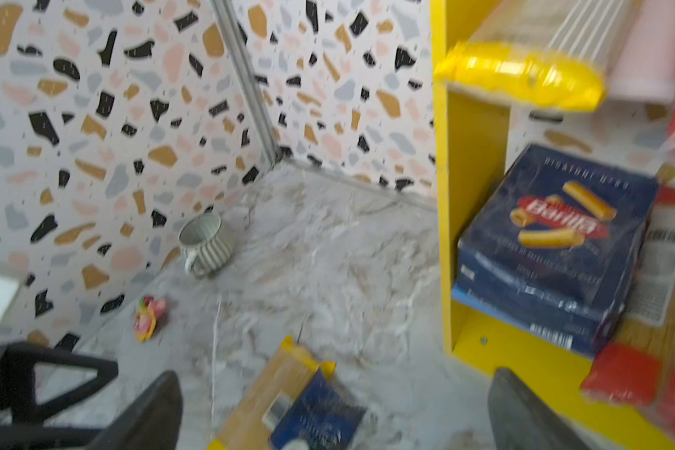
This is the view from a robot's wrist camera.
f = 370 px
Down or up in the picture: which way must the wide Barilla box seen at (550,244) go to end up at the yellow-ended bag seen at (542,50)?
Up.
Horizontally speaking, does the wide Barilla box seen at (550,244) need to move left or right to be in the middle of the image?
Left.
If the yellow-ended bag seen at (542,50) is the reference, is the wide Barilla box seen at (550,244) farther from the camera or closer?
Farther.
